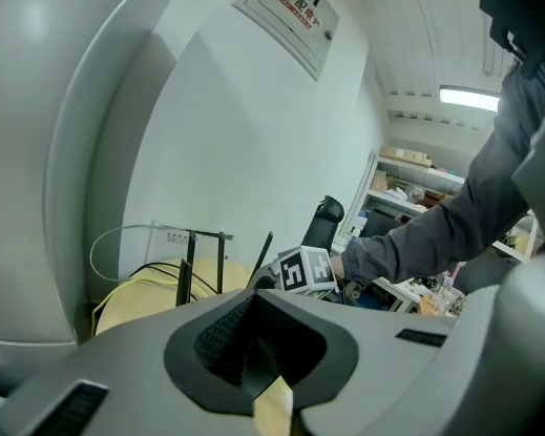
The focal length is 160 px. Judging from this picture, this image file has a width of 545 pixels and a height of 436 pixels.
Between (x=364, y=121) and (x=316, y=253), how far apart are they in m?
1.931

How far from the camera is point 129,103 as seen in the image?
314 mm

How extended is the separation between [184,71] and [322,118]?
0.663 metres

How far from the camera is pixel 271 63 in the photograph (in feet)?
1.456

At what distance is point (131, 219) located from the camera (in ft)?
1.233

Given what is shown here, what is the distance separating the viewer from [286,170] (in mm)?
695

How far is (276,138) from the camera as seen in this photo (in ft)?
1.951

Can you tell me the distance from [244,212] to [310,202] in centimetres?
43.3

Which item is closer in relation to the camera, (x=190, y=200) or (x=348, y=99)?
(x=190, y=200)

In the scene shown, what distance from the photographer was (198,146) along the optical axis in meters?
0.428

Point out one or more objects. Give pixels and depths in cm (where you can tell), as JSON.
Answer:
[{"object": "office chair", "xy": [322, 224], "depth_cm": 125.8}, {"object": "antennas", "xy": [189, 263]}]

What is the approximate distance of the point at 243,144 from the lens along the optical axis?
0.518 metres

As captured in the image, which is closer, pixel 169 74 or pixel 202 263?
pixel 169 74

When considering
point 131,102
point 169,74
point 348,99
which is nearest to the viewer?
point 169,74

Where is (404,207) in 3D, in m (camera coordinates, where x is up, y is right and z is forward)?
(0.104, 1.603, 1.642)

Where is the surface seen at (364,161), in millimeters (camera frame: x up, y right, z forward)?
(689, 1163, 1780)

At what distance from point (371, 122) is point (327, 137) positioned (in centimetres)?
141.7

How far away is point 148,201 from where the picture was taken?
39.2 cm
